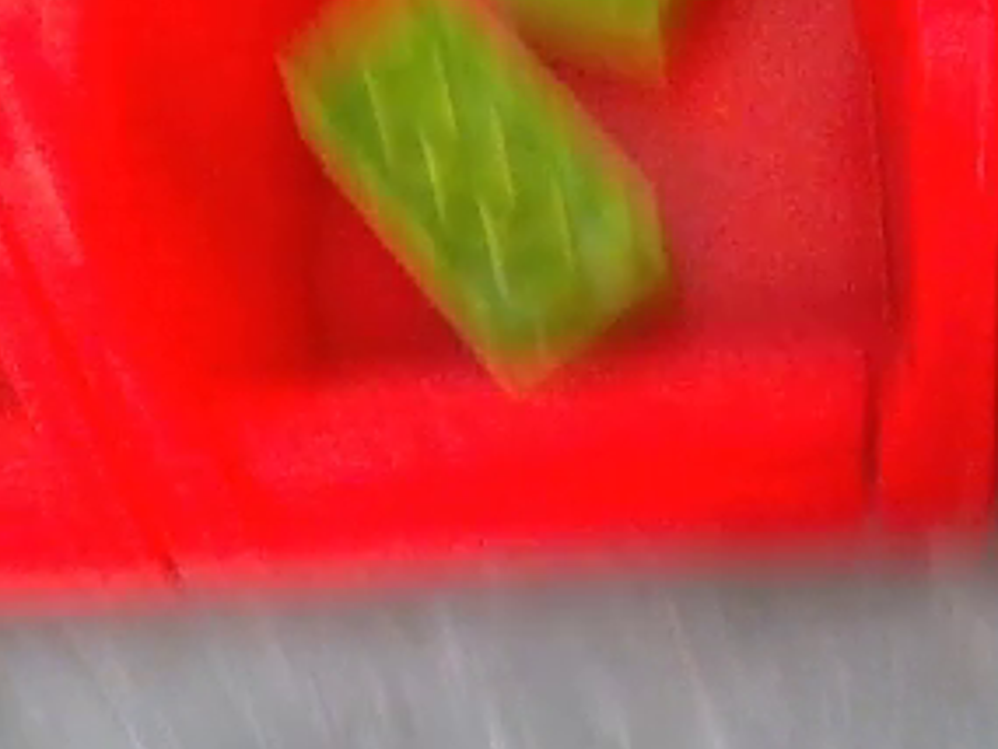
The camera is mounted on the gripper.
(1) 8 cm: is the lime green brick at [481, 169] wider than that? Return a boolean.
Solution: false
